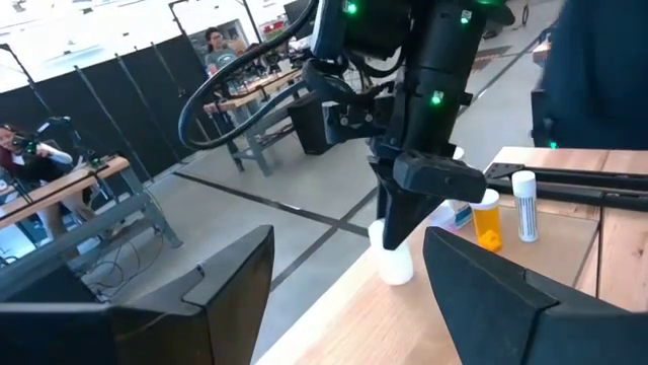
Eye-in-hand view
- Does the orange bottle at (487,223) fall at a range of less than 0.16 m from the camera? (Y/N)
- N
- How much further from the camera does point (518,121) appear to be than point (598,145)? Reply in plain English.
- 2.1 m behind.
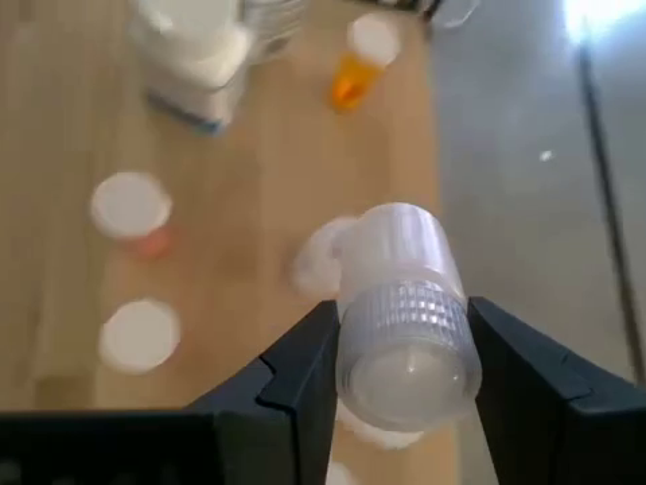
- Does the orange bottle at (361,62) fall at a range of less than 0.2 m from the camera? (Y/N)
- N
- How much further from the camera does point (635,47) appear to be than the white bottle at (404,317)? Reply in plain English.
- 1.8 m behind.
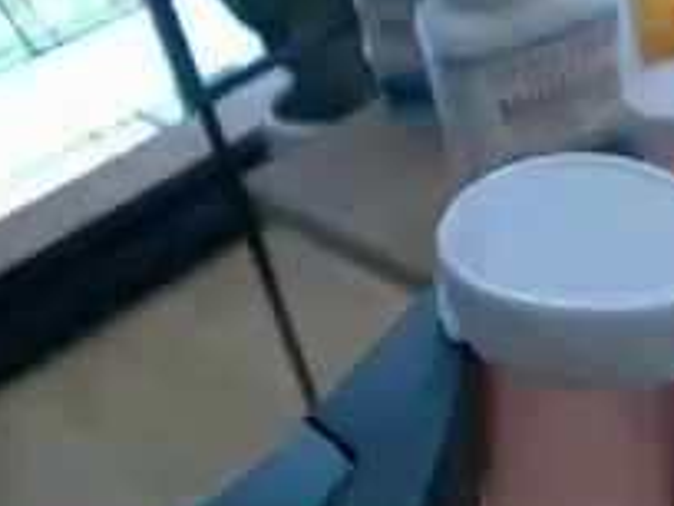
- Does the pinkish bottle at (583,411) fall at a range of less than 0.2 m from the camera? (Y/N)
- Y
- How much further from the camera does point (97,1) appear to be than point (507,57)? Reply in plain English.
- 3.2 m behind.
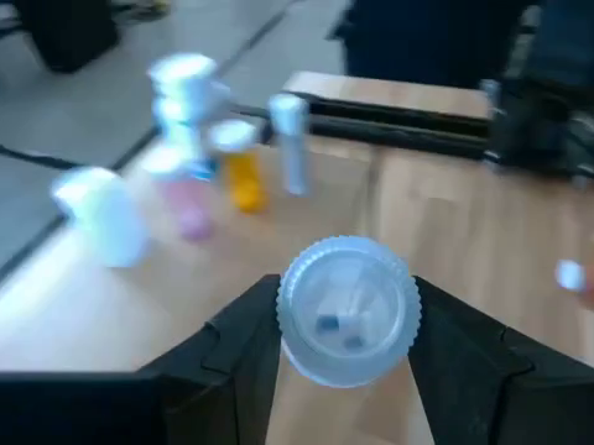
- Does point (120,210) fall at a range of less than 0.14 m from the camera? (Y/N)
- N
